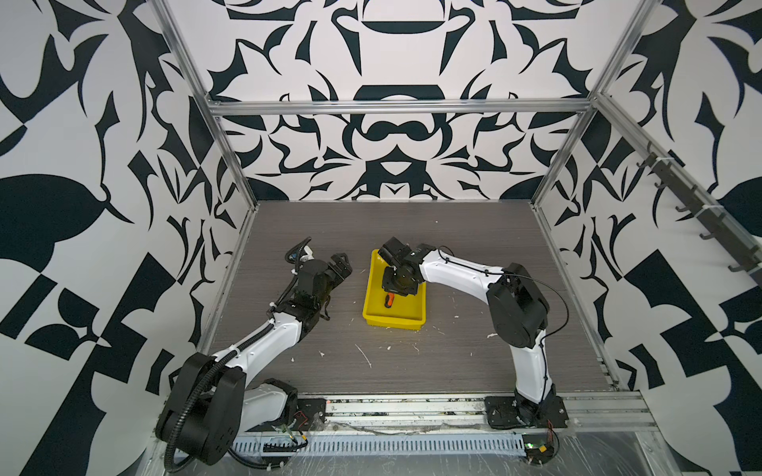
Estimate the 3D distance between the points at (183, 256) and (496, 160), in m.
1.10
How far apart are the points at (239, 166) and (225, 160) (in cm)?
5.9
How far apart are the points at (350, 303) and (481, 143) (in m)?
0.73
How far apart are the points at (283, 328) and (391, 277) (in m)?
0.35
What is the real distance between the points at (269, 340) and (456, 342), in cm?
55.8
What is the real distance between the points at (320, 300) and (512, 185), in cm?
92.4
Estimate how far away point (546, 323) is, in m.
0.56
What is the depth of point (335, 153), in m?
1.11
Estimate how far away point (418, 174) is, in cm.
117.7
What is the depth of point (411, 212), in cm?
127.0
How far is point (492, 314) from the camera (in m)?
0.54
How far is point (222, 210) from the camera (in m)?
1.08
